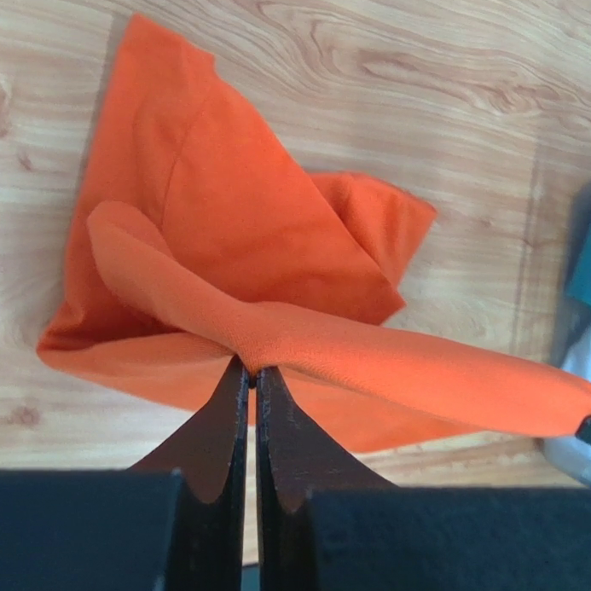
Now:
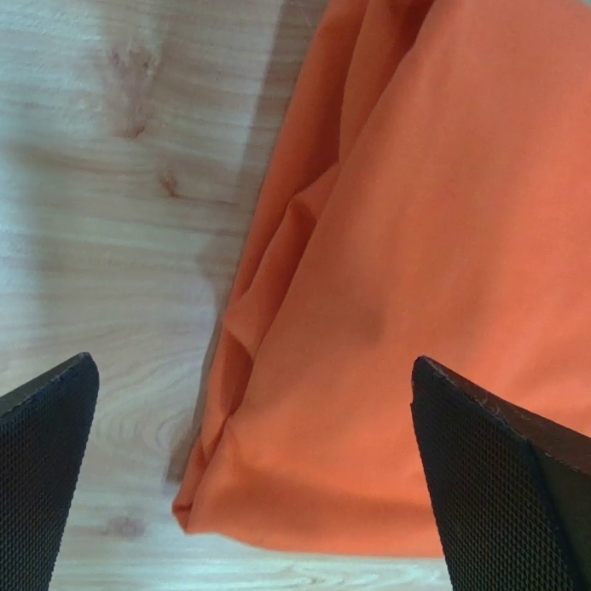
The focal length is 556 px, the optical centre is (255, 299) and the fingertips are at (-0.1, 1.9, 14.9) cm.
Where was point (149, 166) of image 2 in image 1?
[12, 153]
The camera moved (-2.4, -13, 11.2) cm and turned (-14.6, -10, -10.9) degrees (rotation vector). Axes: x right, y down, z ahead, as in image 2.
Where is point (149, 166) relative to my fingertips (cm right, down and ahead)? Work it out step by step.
Same point in image 1: (12, 153)
Lens distortion: small
With the camera's turn undone = (12, 153) rotated by (14.6, 10, 10.9) degrees = (146, -37)
Parallax in y = -37 − 166 = -203 px
Pixels from centre = -37 − 299 = -336 px
Depth = (focal length × move down − pixels from centre × move ahead) / parallax = (556 × (-13) − (-336) × 11.2) / (-203) = (-7228 − (-3763.2)) / (-203) = -3464.8 / (-203) = 17.1 cm
Right of the camera = (x − centre x) × depth / focal length = (149 − 255) × 17.1 / 556 = -3.3 cm
Down from the camera = (y − centre y) × depth / focal length = (166 − 299) × 17.1 / 556 = -4.1 cm
Offset = (right, down, depth) − fingertips = (-3.3, -4.1, 17.1) − (-0.1, 1.9, 14.9) = (-3.2, -6.0, 2.2) cm
Between the fingers? no
